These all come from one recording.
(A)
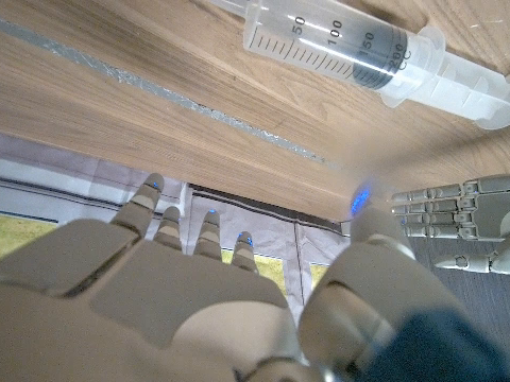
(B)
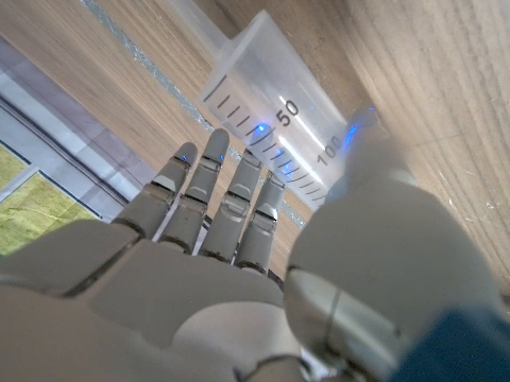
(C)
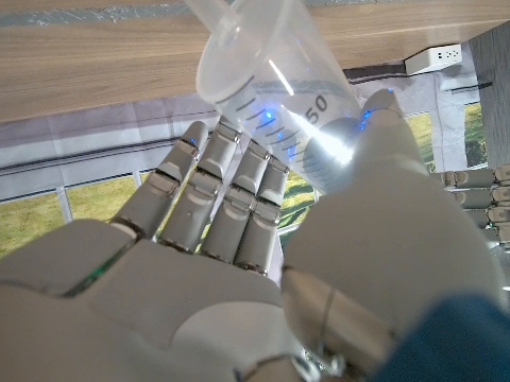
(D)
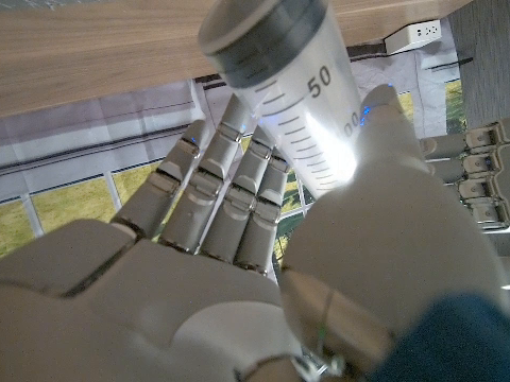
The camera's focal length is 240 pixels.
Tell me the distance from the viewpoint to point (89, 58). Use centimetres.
30.6
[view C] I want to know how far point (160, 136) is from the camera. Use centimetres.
48.5
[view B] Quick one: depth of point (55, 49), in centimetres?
32.5
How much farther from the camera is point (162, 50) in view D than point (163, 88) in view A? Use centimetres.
5.6
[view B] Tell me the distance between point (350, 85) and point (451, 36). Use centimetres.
5.6
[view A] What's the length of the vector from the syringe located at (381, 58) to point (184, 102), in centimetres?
22.9
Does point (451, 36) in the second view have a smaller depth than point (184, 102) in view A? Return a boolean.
true
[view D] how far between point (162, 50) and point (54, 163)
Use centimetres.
26.7
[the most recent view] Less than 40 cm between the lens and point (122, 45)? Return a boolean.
true
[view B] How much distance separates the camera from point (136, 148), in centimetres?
45.2
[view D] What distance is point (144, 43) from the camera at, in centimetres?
31.8
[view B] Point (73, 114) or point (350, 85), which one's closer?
point (350, 85)
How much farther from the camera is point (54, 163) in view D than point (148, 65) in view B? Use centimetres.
14.7
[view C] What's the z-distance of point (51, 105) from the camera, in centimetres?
38.5
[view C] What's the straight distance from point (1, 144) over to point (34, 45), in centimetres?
26.5
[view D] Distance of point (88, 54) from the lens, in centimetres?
29.9
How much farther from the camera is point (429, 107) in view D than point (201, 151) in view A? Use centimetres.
31.9
